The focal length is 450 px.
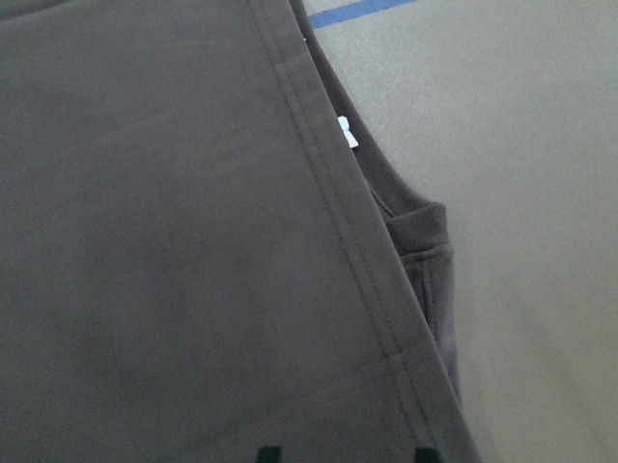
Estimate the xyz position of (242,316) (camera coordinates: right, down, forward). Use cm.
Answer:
(-3.0, 3.8, 19.6)

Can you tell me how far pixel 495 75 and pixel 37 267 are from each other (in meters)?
0.24

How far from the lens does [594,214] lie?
0.20m

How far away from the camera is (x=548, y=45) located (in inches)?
8.90

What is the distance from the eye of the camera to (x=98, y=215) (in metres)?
0.22

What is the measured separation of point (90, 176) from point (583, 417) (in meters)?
0.24

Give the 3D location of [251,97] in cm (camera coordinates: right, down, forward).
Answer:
(-3.0, -6.9, 23.2)

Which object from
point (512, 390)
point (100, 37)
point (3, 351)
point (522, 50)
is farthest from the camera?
point (100, 37)

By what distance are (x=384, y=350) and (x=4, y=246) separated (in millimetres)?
188

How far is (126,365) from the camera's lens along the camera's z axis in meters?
0.19

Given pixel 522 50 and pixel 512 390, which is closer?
pixel 512 390

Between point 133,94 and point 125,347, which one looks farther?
point 133,94

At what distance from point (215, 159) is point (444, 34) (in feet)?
0.45

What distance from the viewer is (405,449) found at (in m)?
0.17

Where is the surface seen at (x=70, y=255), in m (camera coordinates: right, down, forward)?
(-0.114, 0.012, 0.213)

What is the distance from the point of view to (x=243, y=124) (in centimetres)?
22.7

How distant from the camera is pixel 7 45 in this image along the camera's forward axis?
0.855ft

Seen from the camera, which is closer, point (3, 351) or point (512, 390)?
point (512, 390)

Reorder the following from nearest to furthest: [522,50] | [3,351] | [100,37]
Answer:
[3,351] < [522,50] < [100,37]

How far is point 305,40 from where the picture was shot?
241mm

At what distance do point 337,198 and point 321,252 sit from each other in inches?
1.07

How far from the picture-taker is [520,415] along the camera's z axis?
174 millimetres

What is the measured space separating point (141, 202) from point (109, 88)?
73 mm
